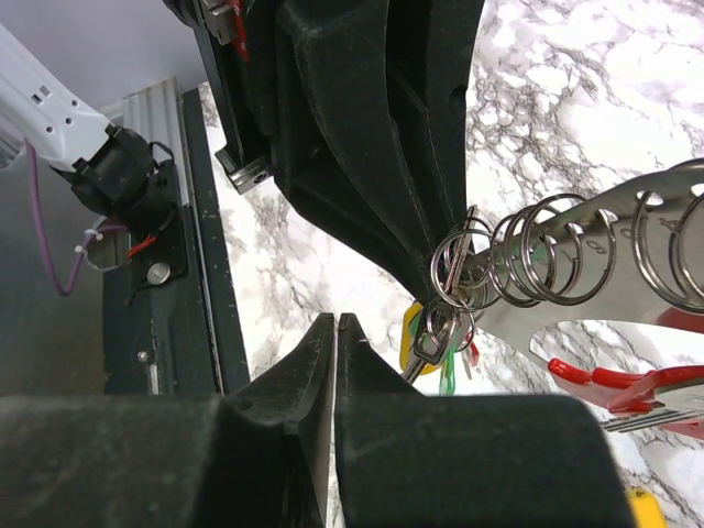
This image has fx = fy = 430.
Relative to the camera, the spot at pixel (682,206) sits at a depth of 68mm.
Relative to the camera, the spot at pixel (173,174) sits at a depth of 596mm.
The scene depth at the spot at pixel (330,119) is 102mm.
The spot at pixel (360,211) appears at a camera distance of 156mm.
From the camera's viewpoint, the closer of the spot at pixel (146,35) and the spot at pixel (326,395) is the spot at pixel (326,395).
The picture puts the spot at pixel (39,129) at a depth of 389mm.
The estimated distance from the spot at pixel (326,395) to the spot at pixel (173,174) is 575mm.
